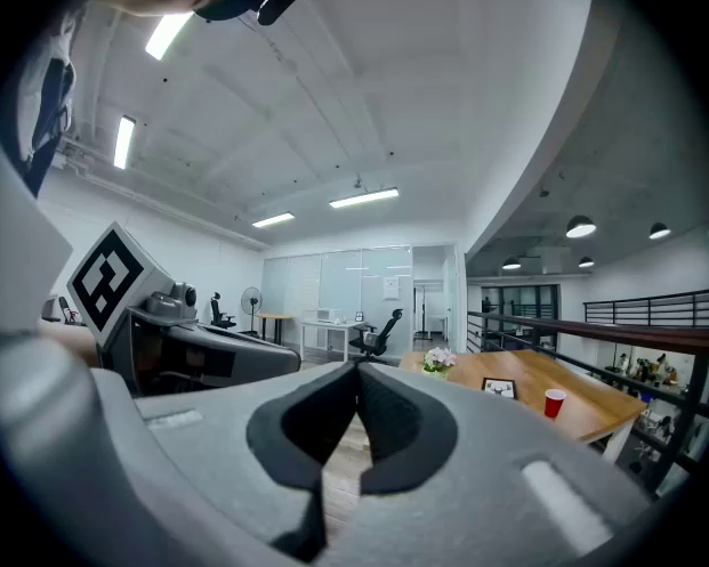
If I'm looking through this camera, how far away is point (348, 187) in feet? Return JSON. -> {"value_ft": 11.8}
i need the depth for point (232, 153)
Measure in feet. Return JSON. -> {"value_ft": 8.1}
Distance of point (450, 307) from the lens in feet? Return JSON. -> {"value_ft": 12.7}
What's the camera's distance to point (361, 273) in feet? Return JSON. -> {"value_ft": 13.0}
Please report the distance between the lens and point (416, 218). Measure in feet. Return JSON. -> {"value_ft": 11.7}
Guess how far point (387, 350) is from the lens. Measure in feet. Return JSON. -> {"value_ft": 11.4}
How far away does point (266, 239) sit from the point where this was shot in feet? Return JSON. -> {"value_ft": 17.3}
